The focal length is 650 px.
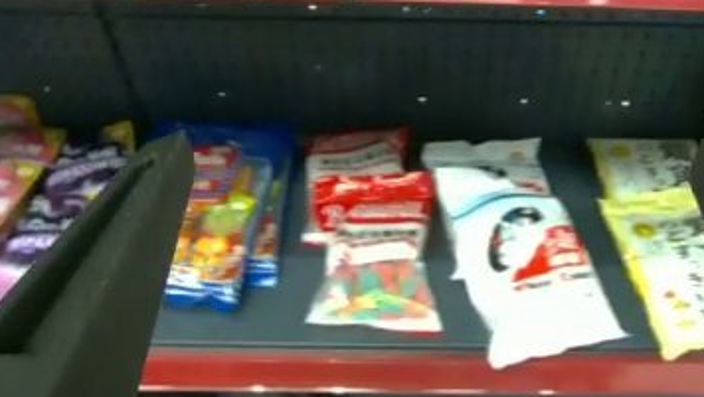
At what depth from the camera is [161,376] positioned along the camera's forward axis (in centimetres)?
60.0

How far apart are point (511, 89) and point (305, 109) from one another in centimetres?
22.6

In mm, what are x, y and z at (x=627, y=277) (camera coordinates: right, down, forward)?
(264, 77, 607)

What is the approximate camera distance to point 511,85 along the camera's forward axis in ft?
2.248

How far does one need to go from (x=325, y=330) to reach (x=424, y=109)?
0.272 m

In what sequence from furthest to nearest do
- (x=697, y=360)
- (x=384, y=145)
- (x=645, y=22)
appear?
(x=384, y=145) → (x=645, y=22) → (x=697, y=360)

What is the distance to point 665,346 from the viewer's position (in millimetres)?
551

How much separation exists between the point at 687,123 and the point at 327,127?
15.81 inches

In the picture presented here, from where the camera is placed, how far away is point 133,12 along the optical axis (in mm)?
668

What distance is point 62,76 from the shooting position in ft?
2.404

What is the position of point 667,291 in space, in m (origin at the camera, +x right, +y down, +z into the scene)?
(0.289, 0.086, 0.578)

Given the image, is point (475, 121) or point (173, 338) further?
point (475, 121)

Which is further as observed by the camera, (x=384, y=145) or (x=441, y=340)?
(x=384, y=145)

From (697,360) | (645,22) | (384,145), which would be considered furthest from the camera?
(384,145)

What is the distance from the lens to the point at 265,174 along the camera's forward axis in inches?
26.89

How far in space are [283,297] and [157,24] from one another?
11.98 inches

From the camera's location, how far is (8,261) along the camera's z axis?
644 millimetres

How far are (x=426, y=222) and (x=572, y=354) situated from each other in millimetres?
180

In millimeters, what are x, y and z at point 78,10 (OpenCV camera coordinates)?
(-272, -188, 674)

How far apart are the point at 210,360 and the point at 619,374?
0.359 metres

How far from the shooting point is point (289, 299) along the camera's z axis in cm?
61.4

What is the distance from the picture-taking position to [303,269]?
63.5cm
